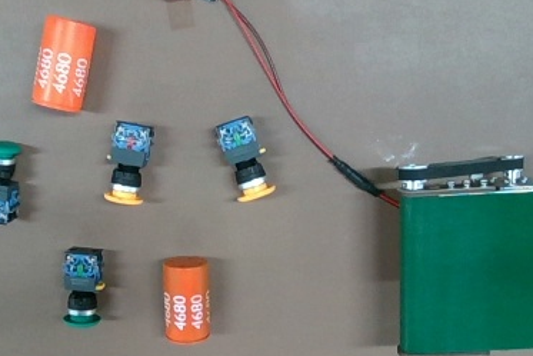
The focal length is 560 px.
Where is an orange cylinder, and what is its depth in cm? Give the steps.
Position in the image: (67, 40)
Edges: (56, 109), (72, 20)
Span in the image = sqrt((72 - 56)**2 + (109 - 20)**2) = 90 px
Physical span ~ 8.0 cm
Distance = focal length * physical span / span in the image = 560 * 8.0 / 90 = 49.8 cm
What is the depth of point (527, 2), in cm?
51.1
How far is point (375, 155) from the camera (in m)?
0.546
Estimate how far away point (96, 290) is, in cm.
55.9
